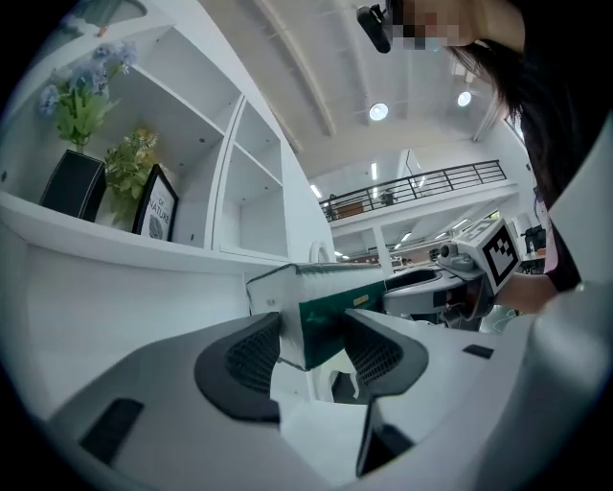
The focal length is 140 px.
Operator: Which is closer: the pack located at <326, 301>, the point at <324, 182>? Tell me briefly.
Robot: The pack located at <326, 301> is closer.
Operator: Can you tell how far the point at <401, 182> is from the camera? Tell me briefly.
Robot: About 4.10 meters.
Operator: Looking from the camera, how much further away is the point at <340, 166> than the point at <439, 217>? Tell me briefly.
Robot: 1.32 meters more distance.
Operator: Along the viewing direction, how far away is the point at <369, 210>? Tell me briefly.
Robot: Estimated at 4.14 meters.
